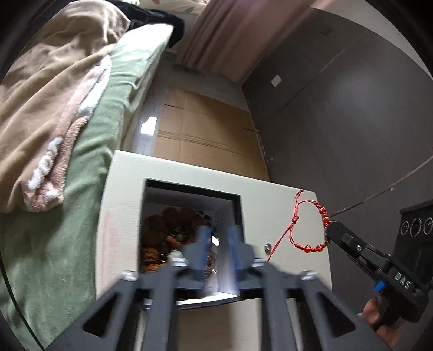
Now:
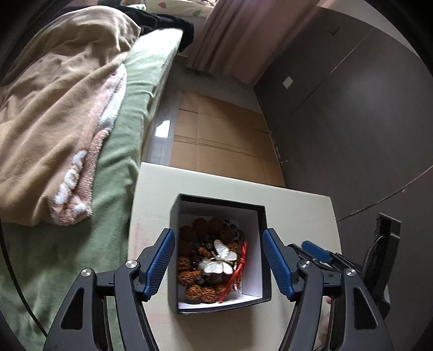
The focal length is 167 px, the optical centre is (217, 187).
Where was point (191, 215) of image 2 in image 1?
[161, 205]
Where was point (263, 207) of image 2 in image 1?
[238, 196]
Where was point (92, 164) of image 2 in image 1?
[67, 151]
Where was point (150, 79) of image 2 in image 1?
[134, 70]
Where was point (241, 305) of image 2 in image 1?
[214, 304]
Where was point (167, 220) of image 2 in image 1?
[137, 210]
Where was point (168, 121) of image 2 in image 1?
[154, 118]
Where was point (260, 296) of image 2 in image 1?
[236, 294]
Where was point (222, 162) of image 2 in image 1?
[206, 159]
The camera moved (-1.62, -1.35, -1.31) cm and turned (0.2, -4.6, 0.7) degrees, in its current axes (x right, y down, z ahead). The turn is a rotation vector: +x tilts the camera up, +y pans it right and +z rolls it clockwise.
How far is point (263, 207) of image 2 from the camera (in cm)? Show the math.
Same point in image 1: (238, 196)
Lens distortion: small
Without the rotation = (238, 196) rotated by (-0.2, 4.6, -0.7) degrees = (252, 196)
Parallax in x = 252 − 263 = -11 px
Pixels from centre = 252 − 217 = 35 px
Depth = (focal length × move right − pixels from centre × move ahead) ÷ parallax = (167 × (-1.62) − 35 × (-1.31)) ÷ (-11) = (-270.54 − (-45.85)) ÷ (-11) = -224.69 ÷ (-11) = 20.4 cm
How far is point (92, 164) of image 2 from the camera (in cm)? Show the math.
Same point in image 1: (67, 151)
Lens distortion: too large to triangulate
Depth by eye ≈ 17.4 cm
